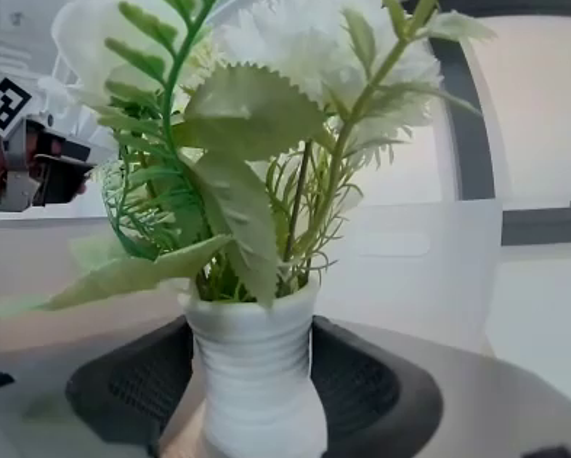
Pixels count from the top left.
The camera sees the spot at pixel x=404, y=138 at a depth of 28.5 in.
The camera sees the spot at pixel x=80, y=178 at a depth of 8.2 in.
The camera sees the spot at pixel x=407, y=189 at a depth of 29.1 in.
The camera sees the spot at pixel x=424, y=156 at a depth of 27.5 in.
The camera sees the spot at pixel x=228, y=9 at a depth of 24.7 in.
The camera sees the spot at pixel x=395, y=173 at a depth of 29.6 in.
